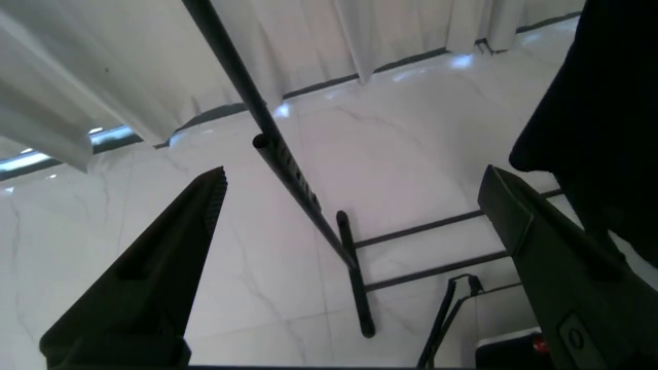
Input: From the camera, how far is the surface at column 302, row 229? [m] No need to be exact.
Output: 1.18 m.
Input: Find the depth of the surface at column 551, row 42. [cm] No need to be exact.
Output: 129 cm.
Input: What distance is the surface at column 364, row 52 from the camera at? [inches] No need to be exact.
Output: 51 in.
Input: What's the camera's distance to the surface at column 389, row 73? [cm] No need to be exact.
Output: 140 cm.
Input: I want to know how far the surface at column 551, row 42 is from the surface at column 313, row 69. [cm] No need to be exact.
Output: 93 cm.
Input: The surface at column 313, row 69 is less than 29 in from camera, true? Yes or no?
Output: No.
